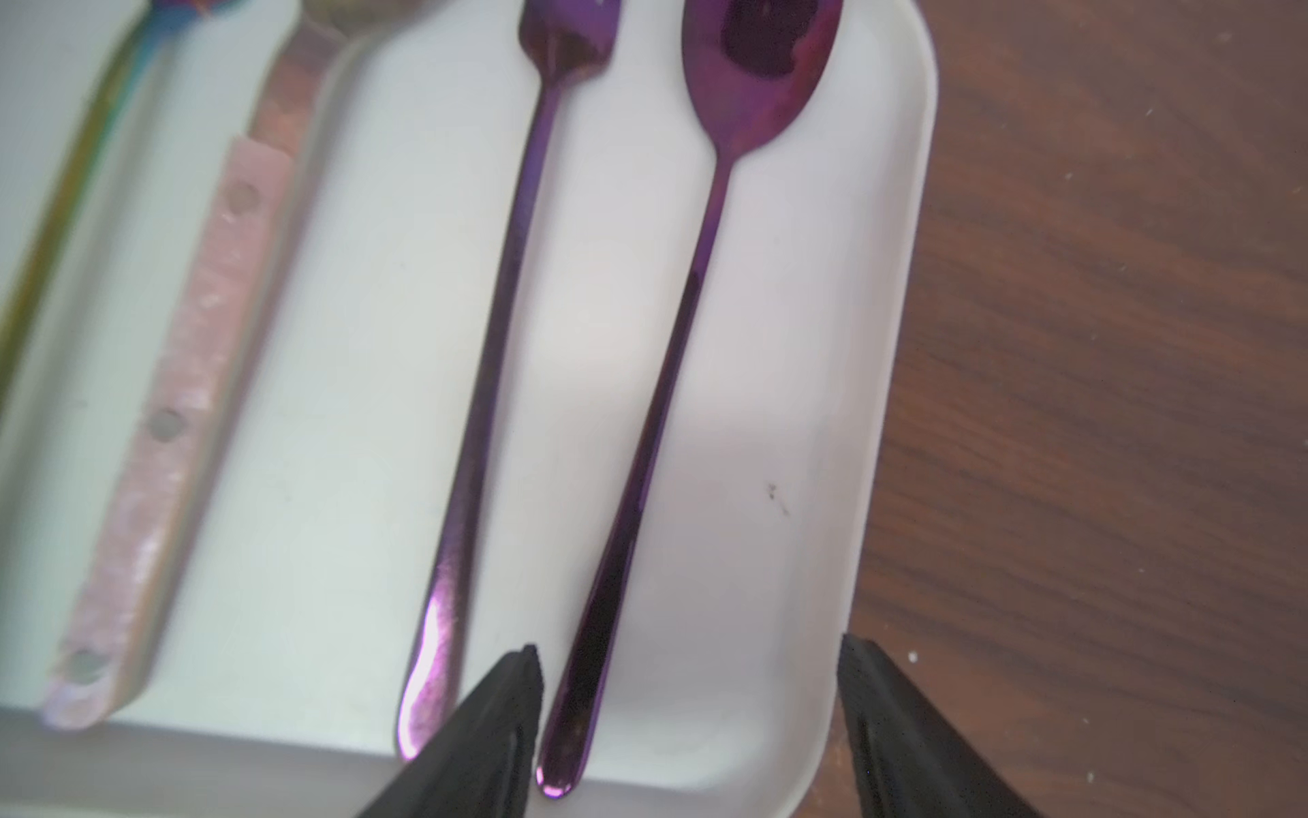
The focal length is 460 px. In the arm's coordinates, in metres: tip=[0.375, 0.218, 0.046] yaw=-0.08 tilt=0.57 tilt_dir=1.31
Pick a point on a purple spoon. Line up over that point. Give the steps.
Purple spoon: pixel (666, 397)
Where the gripper would land: (670, 637)
Gap right in the picture ≈ -0.001 m
Gap up in the picture ≈ 0.055 m
Picture right, in the arm's axes = (cos(yaw), sin(yaw)) = (cos(-0.08), sin(-0.08)) = (0.997, -0.080)
Picture up, in the arm's axes = (-sin(yaw), cos(yaw)) = (0.080, 0.997)
Move = gap right * picture right + gap up * picture up = -0.001 * (0.997, -0.080) + 0.055 * (0.080, 0.997) = (0.003, 0.055) m
Target = tip + move = (0.375, 0.218) + (0.003, 0.055) = (0.378, 0.273) m
Distance to move = sqrt(0.003^2 + 0.055^2) = 0.055 m
Already lined up (within 0.02 m)? 0.055 >= 0.02, so no
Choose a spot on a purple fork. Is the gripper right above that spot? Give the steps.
Purple fork: pixel (494, 340)
Where the gripper would land: (670, 637)
Gap right in the picture ≈ -0.045 m
Gap up in the picture ≈ 0.068 m
Picture right, in the arm's axes = (cos(yaw), sin(yaw)) = (cos(-0.08), sin(-0.08)) = (0.997, -0.080)
Picture up, in the arm's axes = (-sin(yaw), cos(yaw)) = (0.080, 0.997)
Move = gap right * picture right + gap up * picture up = -0.045 * (0.997, -0.080) + 0.068 * (0.080, 0.997) = (-0.039, 0.071) m
Target = tip + move = (0.375, 0.218) + (-0.039, 0.071) = (0.336, 0.289) m
Distance to move = sqrt((-0.039)^2 + 0.071^2) = 0.081 m
Lined up (within 0.02 m)? 0.081 >= 0.02, so no
